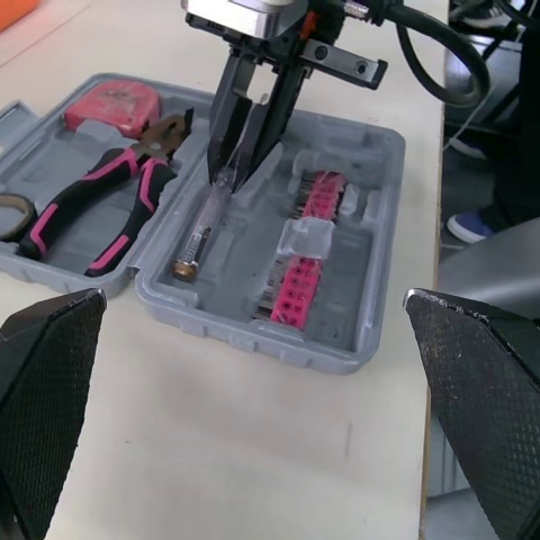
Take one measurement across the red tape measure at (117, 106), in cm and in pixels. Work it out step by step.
True size: about 6.1 cm
Opposite edges: (77, 101), (159, 112)
Apparent size = sqrt((159 - 77)^2 + (112 - 101)^2) = 83 px
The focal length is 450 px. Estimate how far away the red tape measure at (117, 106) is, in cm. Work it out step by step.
Distance from the camera = focal length * true size / apparent size = 450 * 6.1 / 83 = 33.1 cm
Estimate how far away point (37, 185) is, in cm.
27.9
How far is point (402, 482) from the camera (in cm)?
17.7
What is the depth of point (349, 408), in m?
0.20
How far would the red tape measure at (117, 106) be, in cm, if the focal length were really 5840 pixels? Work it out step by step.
Distance from the camera = focal length * true size / apparent size = 5840 * 6.1 / 83 = 429.2 cm
